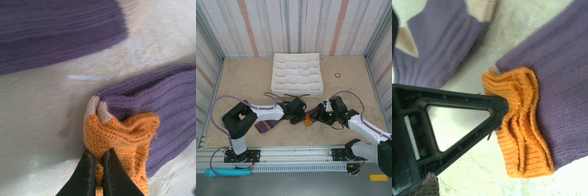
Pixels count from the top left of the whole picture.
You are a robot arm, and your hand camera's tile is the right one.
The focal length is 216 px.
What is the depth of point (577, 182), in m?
0.15
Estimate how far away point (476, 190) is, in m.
0.24
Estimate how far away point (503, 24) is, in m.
0.17
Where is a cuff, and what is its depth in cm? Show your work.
Position in the image: (518, 128)
Opposite edges: (508, 71), (527, 178)
Size in the image = √((527 − 508)² + (178 − 71)²) = 109 px
Physical size ≈ 7.8 cm
Distance from the camera = focal length × physical size ÷ size in the image = 216 × 7.8 ÷ 109 = 15.5 cm
